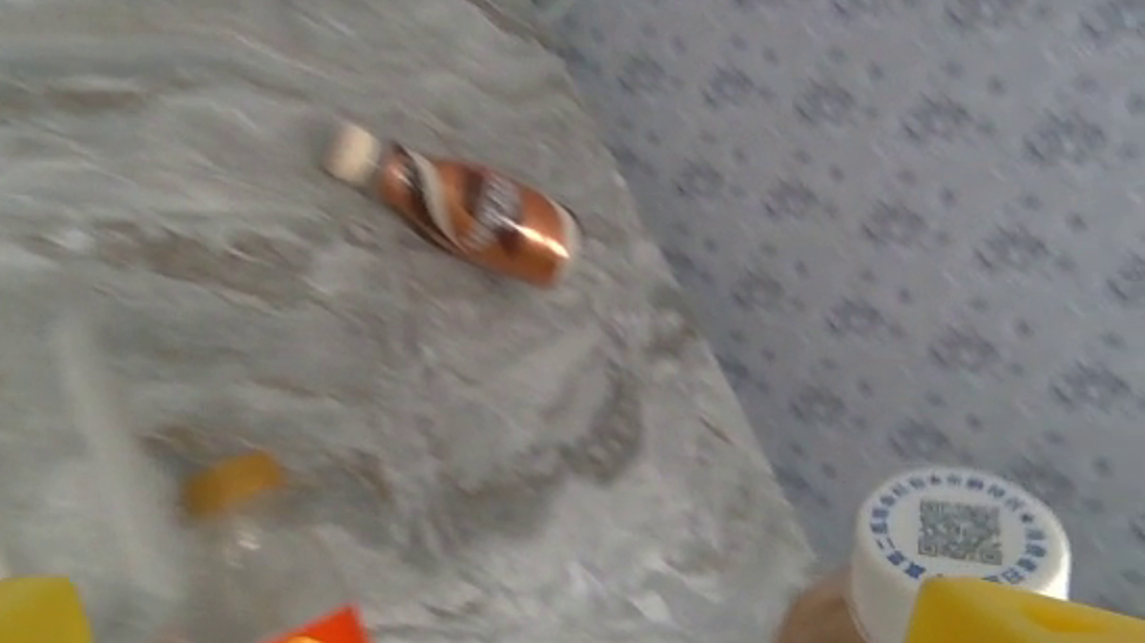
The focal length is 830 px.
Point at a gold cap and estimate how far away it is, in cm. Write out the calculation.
Location: (246, 475)
Edge pixels: (185, 502), (276, 462)
Size in pixels = √((276 − 185)² + (502 − 462)²) = 99 px
Actual size ≈ 4.6 cm
Depth = focal length × actual size / size in pixels = 830 × 4.6 / 99 = 38.6 cm
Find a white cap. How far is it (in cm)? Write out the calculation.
Location: (354, 154)
Edge pixels: (340, 180), (364, 131)
Size in pixels = √((364 − 340)² + (180 − 131)²) = 55 px
Actual size ≈ 3.2 cm
Depth = focal length × actual size / size in pixels = 830 × 3.2 / 55 = 48.3 cm
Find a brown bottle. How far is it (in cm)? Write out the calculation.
Location: (465, 206)
Edge pixels: (333, 146), (572, 259)
Size in pixels = √((572 − 333)² + (259 − 146)²) = 264 px
Actual size ≈ 16.5 cm
Depth = focal length × actual size / size in pixels = 830 × 16.5 / 264 = 51.9 cm
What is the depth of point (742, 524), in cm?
63.9
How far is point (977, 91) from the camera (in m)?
0.616
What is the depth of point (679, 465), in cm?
61.5
